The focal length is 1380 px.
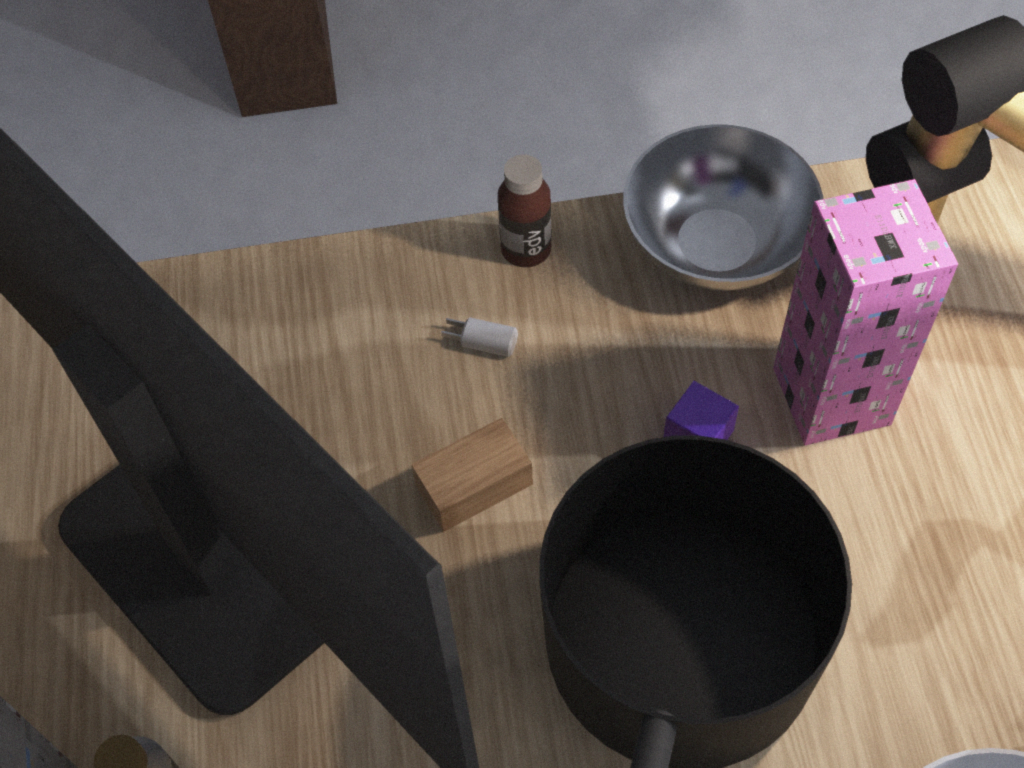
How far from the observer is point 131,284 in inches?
24.83

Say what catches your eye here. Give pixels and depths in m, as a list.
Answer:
- box (861,309): 0.907 m
- pot (691,600): 0.996 m

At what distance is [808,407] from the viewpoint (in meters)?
1.030

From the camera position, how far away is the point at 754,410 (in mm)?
1080

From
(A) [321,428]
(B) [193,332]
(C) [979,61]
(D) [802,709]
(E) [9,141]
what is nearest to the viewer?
(B) [193,332]

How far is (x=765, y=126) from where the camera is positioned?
2368 millimetres

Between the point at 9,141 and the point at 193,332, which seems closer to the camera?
the point at 193,332

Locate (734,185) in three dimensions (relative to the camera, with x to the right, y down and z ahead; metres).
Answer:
(0.190, -0.169, 1.178)

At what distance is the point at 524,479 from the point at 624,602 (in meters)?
0.119

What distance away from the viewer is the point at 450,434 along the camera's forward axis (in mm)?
1077

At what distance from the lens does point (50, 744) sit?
35.12 inches

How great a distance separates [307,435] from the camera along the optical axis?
58.2cm

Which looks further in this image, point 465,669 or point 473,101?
point 473,101

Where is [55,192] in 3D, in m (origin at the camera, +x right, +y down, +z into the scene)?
(-0.216, -0.091, 0.654)

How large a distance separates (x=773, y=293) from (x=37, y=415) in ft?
1.973

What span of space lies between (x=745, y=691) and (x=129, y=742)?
41.2cm

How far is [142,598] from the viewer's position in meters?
1.004

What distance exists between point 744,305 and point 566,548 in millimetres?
282
